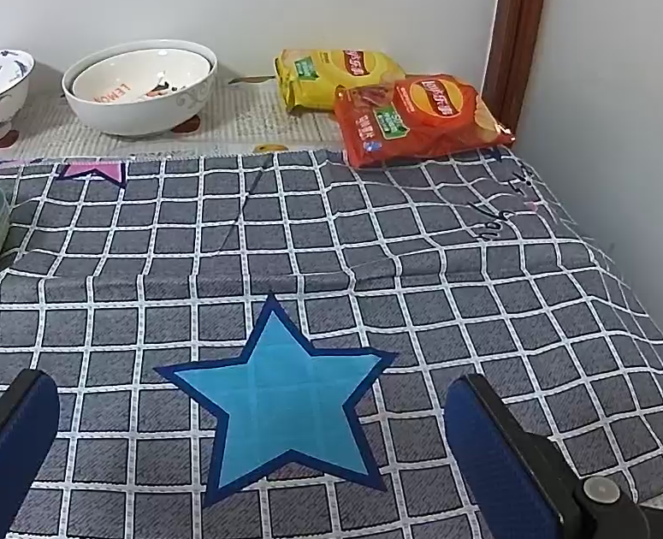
viewer distance to the spot at 516,97 (centimetres) ... 77.9
range to the spot at 429,425 (centimetres) ... 35.9
the spot at 645,376 camera distance (centimetres) ... 39.7
the spot at 645,376 ↔ the spot at 462,329 distance (centimetres) ... 17.7
the spot at 383,534 z distance from camera (centimetres) ... 30.1
sensor-to-spot at 654,370 distance (centimetres) ... 41.1
range to the spot at 462,329 (centimetres) ... 42.3
